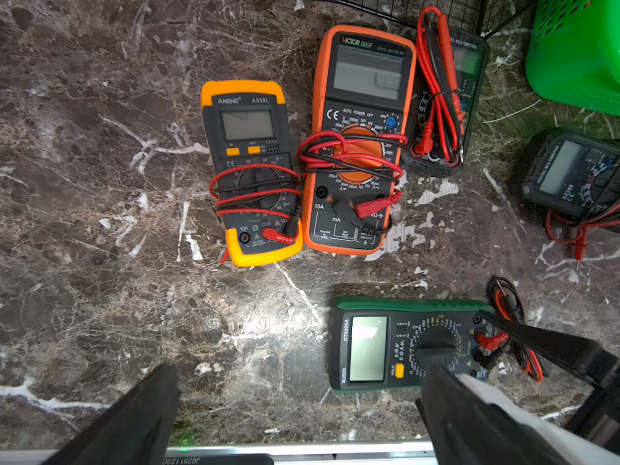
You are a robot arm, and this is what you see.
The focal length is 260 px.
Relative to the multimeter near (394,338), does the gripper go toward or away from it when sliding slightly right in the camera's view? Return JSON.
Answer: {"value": "toward"}
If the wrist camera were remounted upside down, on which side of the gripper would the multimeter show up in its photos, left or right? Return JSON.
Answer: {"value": "left"}
